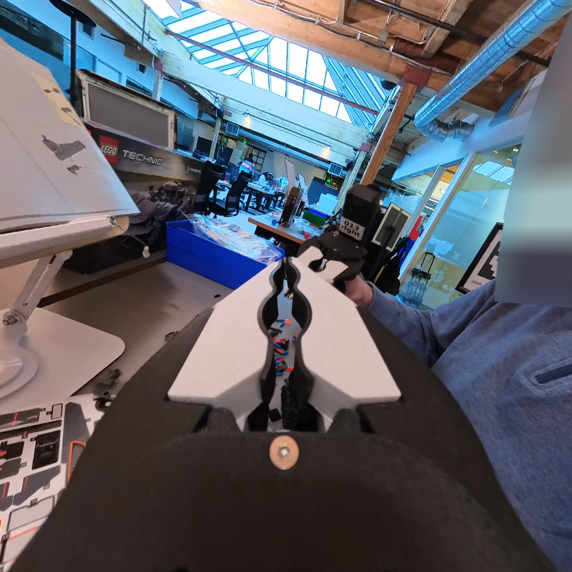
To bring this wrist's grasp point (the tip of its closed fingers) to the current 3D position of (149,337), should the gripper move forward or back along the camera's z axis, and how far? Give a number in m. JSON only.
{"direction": "forward", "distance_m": 0.228}

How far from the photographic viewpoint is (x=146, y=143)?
0.48 meters

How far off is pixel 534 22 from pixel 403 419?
116.41 inches

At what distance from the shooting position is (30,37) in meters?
4.42

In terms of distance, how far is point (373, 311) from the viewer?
41.9 cm

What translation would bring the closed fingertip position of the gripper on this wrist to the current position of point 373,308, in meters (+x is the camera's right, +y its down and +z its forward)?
(0.152, 0.054, 0.266)

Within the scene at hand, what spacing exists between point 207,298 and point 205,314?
0.47 m

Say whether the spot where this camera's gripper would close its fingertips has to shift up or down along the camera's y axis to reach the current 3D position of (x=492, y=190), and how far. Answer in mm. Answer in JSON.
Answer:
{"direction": "up", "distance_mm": 1263}

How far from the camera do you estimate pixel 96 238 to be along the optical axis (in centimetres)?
27.0

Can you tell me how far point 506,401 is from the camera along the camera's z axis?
27.3 cm

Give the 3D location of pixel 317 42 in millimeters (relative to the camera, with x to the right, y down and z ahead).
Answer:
(447, -3472, 3417)

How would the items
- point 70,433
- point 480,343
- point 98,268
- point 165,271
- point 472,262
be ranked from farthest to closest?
point 472,262 > point 165,271 > point 98,268 > point 480,343 > point 70,433

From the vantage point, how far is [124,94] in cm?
69.2

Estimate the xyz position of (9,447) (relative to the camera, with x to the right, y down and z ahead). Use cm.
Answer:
(-23.8, 13.9, 20.7)

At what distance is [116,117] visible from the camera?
69.4 cm

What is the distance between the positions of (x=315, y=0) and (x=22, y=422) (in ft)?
16.44

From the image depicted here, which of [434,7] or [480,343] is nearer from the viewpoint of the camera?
[480,343]

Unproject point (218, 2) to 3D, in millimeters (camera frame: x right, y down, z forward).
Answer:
(-970, -4069, 3448)

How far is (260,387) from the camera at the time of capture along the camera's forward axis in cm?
7.0

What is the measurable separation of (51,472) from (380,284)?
7.700 ft

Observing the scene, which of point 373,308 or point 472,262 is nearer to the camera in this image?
point 373,308

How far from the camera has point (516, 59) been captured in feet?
9.62

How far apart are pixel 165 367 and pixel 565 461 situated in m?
0.34

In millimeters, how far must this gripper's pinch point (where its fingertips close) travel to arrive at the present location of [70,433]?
274

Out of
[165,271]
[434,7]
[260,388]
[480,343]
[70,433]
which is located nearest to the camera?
[260,388]

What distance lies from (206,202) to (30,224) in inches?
108.84
